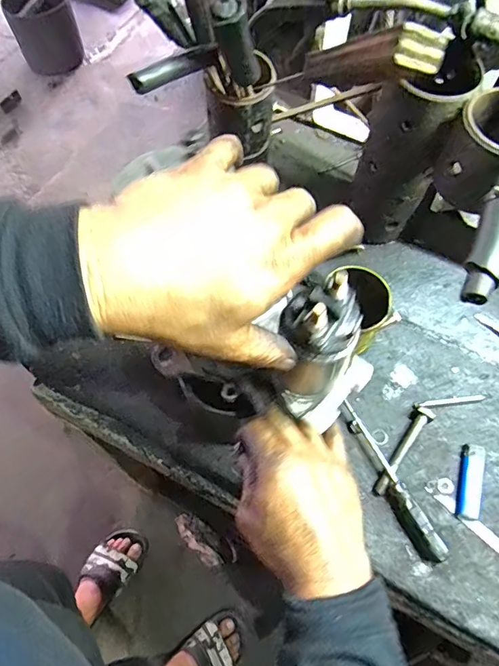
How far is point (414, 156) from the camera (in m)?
0.492
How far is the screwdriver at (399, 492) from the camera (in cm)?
51.2
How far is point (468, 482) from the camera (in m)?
0.511
